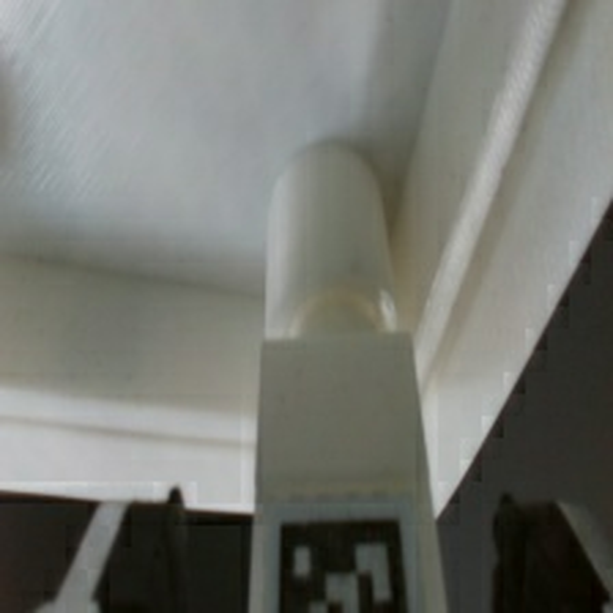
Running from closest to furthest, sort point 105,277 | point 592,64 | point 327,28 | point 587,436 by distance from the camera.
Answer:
1. point 592,64
2. point 327,28
3. point 105,277
4. point 587,436

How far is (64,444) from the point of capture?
0.121 metres

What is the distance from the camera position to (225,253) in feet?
0.422

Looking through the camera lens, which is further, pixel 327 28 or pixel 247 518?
pixel 247 518

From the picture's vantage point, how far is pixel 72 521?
0.191 m

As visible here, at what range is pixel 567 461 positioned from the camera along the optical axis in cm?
19.1

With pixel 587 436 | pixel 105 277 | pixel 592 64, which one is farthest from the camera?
pixel 587 436

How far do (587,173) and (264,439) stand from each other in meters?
0.070

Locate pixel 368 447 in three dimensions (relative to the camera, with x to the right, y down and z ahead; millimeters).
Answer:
(10, 15, 80)

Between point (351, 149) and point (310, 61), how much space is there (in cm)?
1.8

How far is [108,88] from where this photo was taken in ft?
0.342

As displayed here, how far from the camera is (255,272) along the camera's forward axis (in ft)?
0.434

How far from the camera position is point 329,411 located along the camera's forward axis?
0.272ft

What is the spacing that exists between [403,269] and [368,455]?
0.047 metres

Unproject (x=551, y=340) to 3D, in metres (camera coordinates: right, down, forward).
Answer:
(0.086, 0.008, 0.155)

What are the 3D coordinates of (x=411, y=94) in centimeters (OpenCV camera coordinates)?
(2.5, -2.9, 10.9)

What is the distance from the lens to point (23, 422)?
0.383ft

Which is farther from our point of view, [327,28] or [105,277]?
[105,277]

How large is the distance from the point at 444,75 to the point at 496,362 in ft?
0.140

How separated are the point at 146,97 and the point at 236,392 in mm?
49

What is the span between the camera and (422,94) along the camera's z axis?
109 millimetres

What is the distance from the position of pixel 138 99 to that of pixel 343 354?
62mm

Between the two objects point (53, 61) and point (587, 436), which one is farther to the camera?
point (587, 436)
